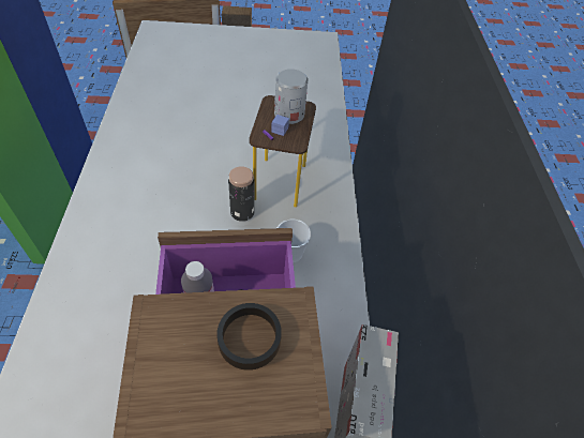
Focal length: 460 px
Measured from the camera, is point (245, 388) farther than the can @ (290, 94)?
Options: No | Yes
No

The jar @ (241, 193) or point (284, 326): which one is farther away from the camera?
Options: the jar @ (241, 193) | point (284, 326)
the jar @ (241, 193)

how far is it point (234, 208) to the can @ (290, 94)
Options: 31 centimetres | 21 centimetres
31 centimetres

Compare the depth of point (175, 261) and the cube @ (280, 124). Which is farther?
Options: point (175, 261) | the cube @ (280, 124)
the cube @ (280, 124)

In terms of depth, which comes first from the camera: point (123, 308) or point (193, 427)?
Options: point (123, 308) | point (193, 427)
point (193, 427)

